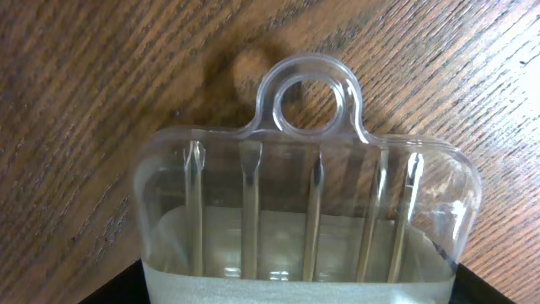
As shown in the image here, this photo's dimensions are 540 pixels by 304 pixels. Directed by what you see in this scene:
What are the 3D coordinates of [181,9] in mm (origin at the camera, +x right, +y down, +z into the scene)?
(-20, -32, 73)

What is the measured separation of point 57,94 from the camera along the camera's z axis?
0.082 metres

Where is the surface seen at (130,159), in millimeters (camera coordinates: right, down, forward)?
(-37, 2, 88)

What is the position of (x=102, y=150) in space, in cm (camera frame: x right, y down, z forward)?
(-4.4, 0.0, 8.7)

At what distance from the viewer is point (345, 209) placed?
90mm

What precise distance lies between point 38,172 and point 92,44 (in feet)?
0.131

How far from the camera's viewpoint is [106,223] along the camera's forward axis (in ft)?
0.317

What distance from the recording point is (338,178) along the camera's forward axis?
86 millimetres

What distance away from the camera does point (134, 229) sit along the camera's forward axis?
9.7 centimetres

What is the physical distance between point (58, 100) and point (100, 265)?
0.052 meters

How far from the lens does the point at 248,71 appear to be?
7.7 cm

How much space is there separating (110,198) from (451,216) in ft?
0.316

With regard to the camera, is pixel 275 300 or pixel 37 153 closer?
pixel 275 300

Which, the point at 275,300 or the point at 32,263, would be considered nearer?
the point at 275,300

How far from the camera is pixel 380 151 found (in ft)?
0.270

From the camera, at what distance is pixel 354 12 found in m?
0.071

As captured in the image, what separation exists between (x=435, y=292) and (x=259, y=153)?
5.0 centimetres

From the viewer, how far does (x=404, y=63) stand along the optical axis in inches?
2.94

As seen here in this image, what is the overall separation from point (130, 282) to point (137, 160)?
0.031 metres

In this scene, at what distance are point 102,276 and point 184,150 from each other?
0.054 metres
